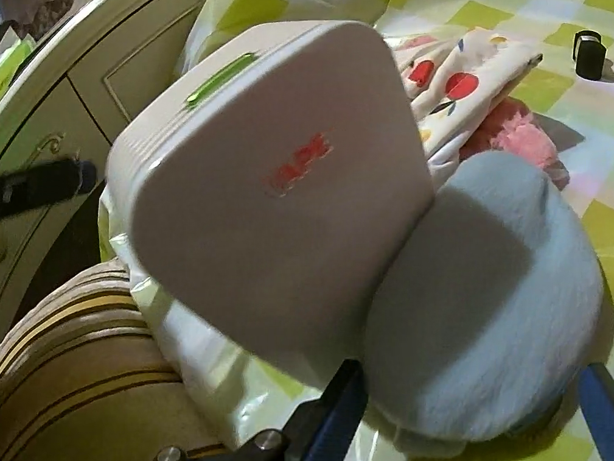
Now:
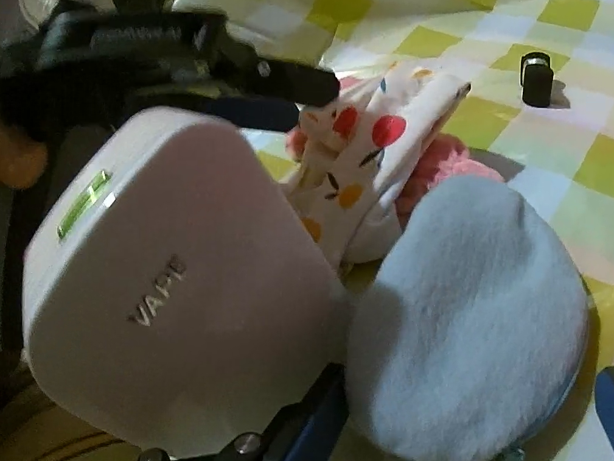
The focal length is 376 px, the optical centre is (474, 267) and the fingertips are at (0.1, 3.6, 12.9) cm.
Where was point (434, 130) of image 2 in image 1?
[505, 90]
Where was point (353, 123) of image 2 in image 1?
[429, 75]
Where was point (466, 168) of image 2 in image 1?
[526, 132]
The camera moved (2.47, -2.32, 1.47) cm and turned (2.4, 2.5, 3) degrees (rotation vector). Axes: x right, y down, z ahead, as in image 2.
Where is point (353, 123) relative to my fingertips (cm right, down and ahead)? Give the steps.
In image 1: (429, 75)
Lens distortion: too large to triangulate
Estimated depth ≈ 16.5 cm
Right of the camera ≈ -5.8 cm
Down from the camera ≈ -6.9 cm
From the fingertips = (right, down, depth) - fingertips = (-5.8, -6.9, 16.5) - (0.1, 3.6, 12.9) = (-5.9, -10.5, 3.6) cm
Between the fingers? no
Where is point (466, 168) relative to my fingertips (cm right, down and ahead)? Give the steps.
In image 1: (526, 132)
Lens distortion: too large to triangulate
Estimated depth ≈ 17.3 cm
Right of the camera = (x - centre x) · depth / focal length = (466 - 474) · 17.3 / 376 = -0.4 cm
Down from the camera = (y - centre y) · depth / focal length = (168 - 267) · 17.3 / 376 = -4.6 cm
From the fingertips = (right, down, depth) - fingertips = (-0.4, -4.6, 17.3) - (0.1, 3.6, 12.9) = (-0.5, -8.2, 4.4) cm
Between the fingers? no
